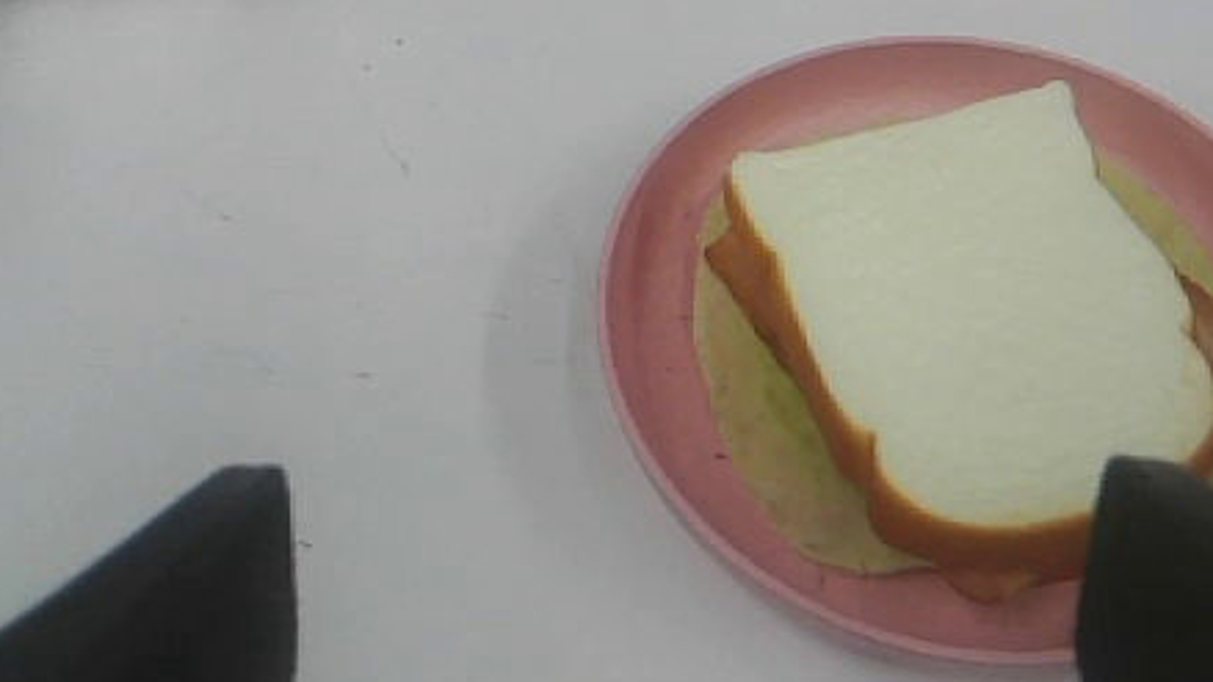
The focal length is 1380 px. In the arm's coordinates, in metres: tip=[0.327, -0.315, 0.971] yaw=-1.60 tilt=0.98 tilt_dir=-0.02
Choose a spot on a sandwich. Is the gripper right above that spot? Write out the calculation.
Sandwich: at (965, 313)
Going straight down, the gripper lands: below the picture
Offset right in the picture ≈ 0.075 m
Offset up in the picture ≈ 0.142 m
Picture right, in the arm's axes = (cos(yaw), sin(yaw)) = (cos(-1.60), sin(-1.60)) = (-0.029, -1.000)
Picture up, in the arm's axes = (-sin(yaw), cos(yaw)) = (1.000, -0.029)
Move = offset right × picture right + offset up × picture up = 0.075 × (-0.029, -1.000) + 0.142 × (1.000, -0.029) = (0.140, -0.079) m
Target = tip + move = (0.327, -0.315) + (0.140, -0.079) = (0.467, -0.394) m
Distance to move = √(0.140² + (-0.079)²) = 0.161 m
Lined up (within 0.02 m)? 0.161 ≥ 0.02, so no
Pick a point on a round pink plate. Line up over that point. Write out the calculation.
Round pink plate: at (667, 393)
Going straight down, the gripper lands: below the picture
Offset right in the picture ≈ -0.004 m
Offset up in the picture ≈ 0.142 m
Picture right, in the arm's axes = (cos(yaw), sin(yaw)) = (cos(-1.60), sin(-1.60)) = (-0.029, -1.000)
Picture up, in the arm's axes = (-sin(yaw), cos(yaw)) = (1.000, -0.029)
Move = offset right × picture right + offset up × picture up = -0.004 × (-0.029, -1.000) + 0.142 × (1.000, -0.029) = (0.142, 0.000) m
Target = tip + move = (0.327, -0.315) + (0.142, 0.000) = (0.469, -0.315) m
Distance to move = √(0.142² + 0.000²) = 0.142 m
Lined up to begin with (within 0.02 m)? 0.142 ≥ 0.02, so no
